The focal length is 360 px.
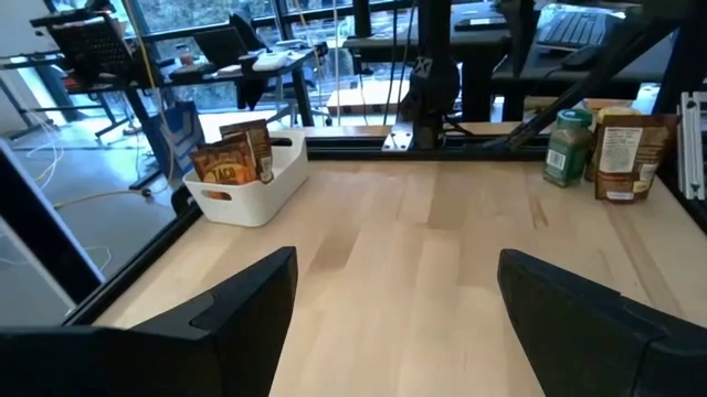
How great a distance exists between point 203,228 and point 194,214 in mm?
41

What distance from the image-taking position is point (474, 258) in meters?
0.442

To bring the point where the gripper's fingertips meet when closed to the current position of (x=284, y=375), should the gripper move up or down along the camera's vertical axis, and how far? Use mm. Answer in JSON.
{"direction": "down", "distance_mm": 150}

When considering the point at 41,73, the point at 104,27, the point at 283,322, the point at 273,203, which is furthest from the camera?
the point at 41,73

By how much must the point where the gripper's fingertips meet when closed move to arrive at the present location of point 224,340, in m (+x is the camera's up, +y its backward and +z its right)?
(-0.005, 0.047, -0.033)

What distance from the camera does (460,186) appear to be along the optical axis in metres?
0.578

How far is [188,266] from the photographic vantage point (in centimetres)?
50.6

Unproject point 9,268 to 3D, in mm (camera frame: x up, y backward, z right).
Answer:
(-383, -2042, -2000)

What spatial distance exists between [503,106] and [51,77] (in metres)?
4.947

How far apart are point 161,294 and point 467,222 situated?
42.4 cm

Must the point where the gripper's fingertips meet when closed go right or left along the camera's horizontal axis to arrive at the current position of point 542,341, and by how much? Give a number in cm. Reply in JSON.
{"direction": "right", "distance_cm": 3.4}

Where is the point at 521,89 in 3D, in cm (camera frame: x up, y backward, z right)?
(26.5, -83.7, 38.9)

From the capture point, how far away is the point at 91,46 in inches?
79.53

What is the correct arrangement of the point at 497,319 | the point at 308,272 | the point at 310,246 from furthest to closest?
the point at 310,246 > the point at 308,272 > the point at 497,319

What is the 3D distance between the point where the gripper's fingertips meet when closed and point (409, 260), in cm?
35.5

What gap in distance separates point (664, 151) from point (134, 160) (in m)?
3.701

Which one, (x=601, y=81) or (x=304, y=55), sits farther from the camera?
(x=304, y=55)

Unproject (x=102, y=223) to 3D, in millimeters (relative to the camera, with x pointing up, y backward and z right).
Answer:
(-145, -2424, -1741)

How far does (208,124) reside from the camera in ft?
11.190

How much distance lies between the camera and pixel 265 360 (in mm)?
81

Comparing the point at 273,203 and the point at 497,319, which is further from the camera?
the point at 273,203

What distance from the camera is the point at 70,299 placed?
1.559m

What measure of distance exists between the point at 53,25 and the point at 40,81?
8.824 feet

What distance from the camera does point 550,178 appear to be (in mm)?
553

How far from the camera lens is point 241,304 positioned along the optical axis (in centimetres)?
6.9

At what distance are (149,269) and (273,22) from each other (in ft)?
10.744
